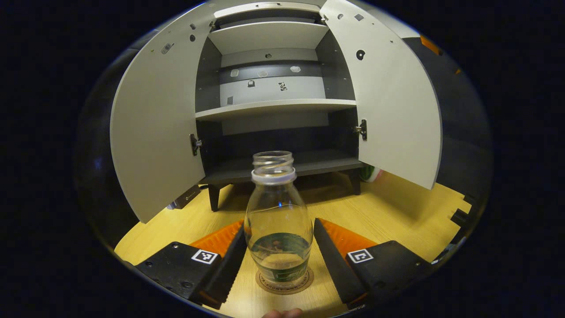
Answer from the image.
**Question:** Which has more distance from the camera: the spot at pixel (277, 262) or the spot at pixel (255, 93)?
(1) the spot at pixel (255, 93)
(2) the spot at pixel (277, 262)
**Answer:** (1) the spot at pixel (255, 93)

**Question:** how far the spot at pixel (276, 146) from the spot at pixel (369, 226)
(1) 47.9 centimeters
(2) 26.4 centimeters
**Answer:** (1) 47.9 centimeters

**Question:** The spot at pixel (369, 226) closer than the spot at pixel (276, 146)?
(1) Yes
(2) No
**Answer:** (1) Yes

**Question:** Checking: how far is the spot at pixel (239, 142) from my camera right now?
(1) 57.2 centimeters
(2) 31.8 centimeters
**Answer:** (1) 57.2 centimeters

**Question:** Please verify whether the lens is less than 5 centimeters from the spot at pixel (282, 212).
(1) No
(2) Yes
**Answer:** (1) No

**Question:** Report the depth value at the spot at pixel (333, 197).
(1) 80.4 centimeters
(2) 20.5 centimeters
(3) 10.3 centimeters
(4) 40.6 centimeters
**Answer:** (4) 40.6 centimeters

